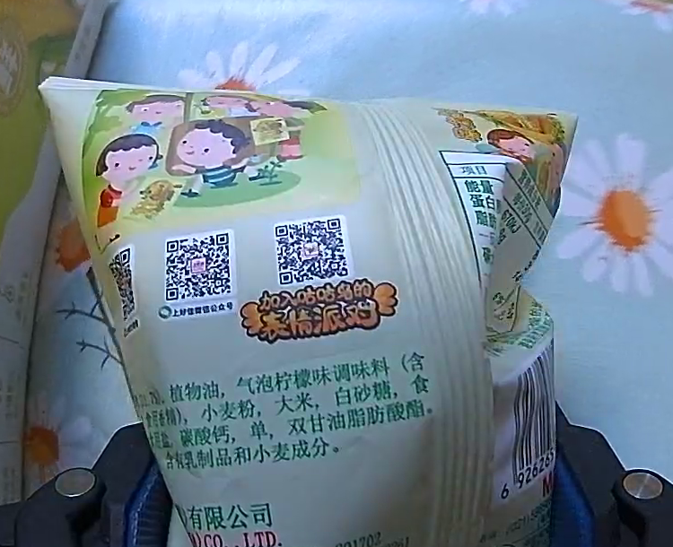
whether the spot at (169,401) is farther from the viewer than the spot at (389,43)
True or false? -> false
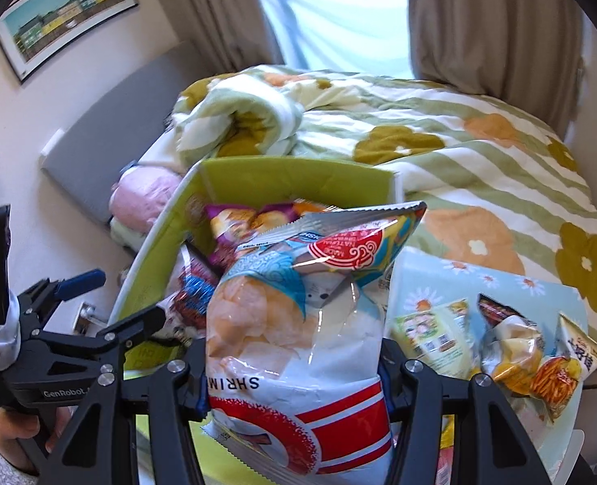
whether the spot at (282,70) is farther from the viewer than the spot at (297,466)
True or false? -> true
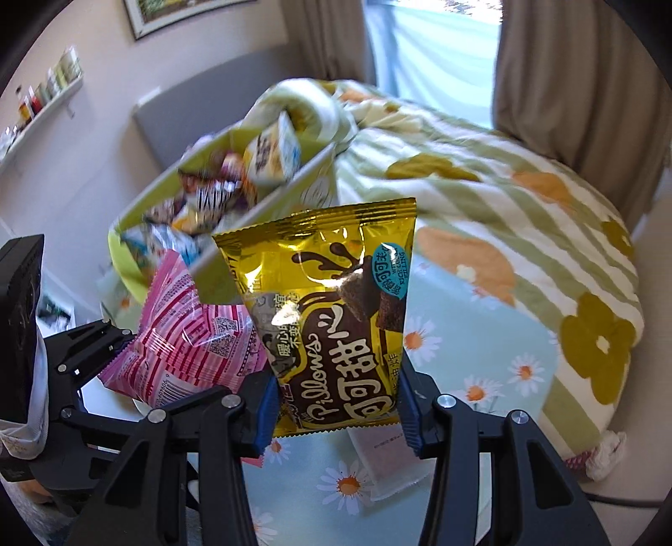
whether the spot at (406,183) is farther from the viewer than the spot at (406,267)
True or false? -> true
